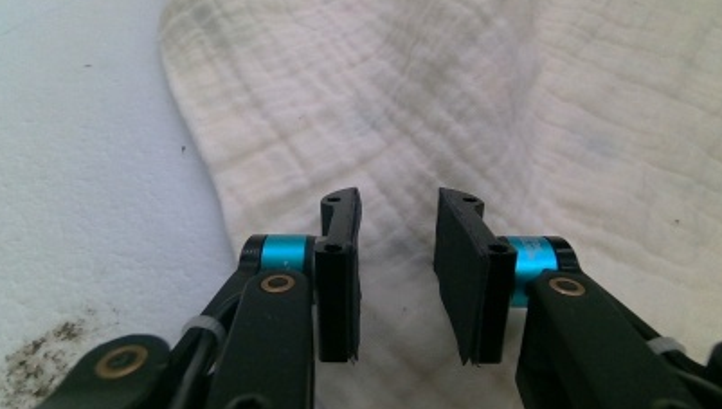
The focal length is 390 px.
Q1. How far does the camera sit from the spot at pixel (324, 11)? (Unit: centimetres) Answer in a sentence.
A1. The range from the camera to the spot at pixel (324, 11) is 15.9 cm.

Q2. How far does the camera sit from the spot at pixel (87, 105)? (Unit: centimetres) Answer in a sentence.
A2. The range from the camera to the spot at pixel (87, 105) is 14.0 cm.

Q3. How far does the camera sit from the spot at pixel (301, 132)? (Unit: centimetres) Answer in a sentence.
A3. The range from the camera to the spot at pixel (301, 132) is 12.0 cm.

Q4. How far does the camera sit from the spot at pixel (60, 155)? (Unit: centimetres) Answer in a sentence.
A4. The range from the camera to the spot at pixel (60, 155) is 13.0 cm.

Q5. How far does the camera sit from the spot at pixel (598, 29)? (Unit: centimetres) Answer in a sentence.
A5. The range from the camera to the spot at pixel (598, 29) is 16.5 cm.

